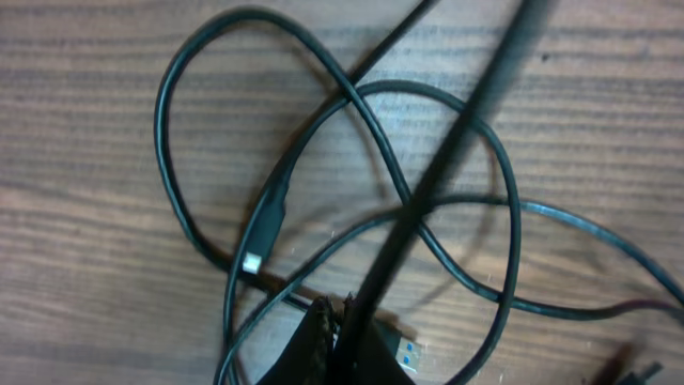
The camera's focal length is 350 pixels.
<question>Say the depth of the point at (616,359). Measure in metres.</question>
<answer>0.180</answer>
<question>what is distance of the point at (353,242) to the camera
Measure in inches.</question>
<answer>6.3</answer>
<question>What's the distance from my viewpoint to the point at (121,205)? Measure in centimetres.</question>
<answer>14.9</answer>
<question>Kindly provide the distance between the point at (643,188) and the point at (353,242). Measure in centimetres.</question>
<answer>14.3</answer>
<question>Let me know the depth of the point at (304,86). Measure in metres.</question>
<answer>0.147</answer>
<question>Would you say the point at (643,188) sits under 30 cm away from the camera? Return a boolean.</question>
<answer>True</answer>
